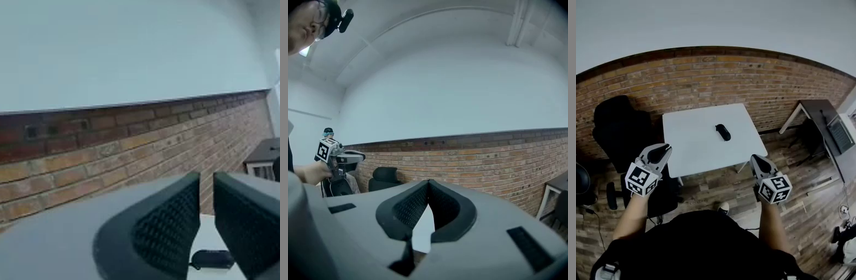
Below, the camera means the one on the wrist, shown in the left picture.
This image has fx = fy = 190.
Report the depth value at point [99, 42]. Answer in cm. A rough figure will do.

Roughly 66 centimeters.

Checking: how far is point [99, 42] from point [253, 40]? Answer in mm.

It comes to 2575 millimeters.

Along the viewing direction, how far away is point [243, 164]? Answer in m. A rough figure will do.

Maybe 1.69 meters.

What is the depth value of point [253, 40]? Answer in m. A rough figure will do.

2.13 meters.

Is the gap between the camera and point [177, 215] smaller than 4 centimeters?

No.

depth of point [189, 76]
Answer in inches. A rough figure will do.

Depth: 39 inches.

